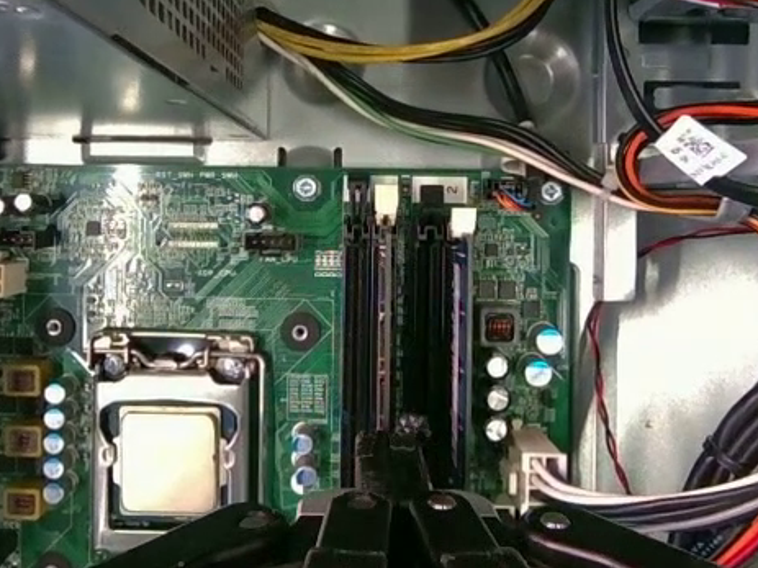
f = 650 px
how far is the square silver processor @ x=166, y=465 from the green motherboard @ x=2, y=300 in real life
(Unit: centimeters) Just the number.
7.1
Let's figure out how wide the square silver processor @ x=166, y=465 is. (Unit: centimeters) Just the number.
3.0
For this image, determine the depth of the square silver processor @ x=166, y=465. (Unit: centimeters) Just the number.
18.9
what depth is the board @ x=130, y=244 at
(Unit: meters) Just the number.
0.196
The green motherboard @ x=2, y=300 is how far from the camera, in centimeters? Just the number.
19.7
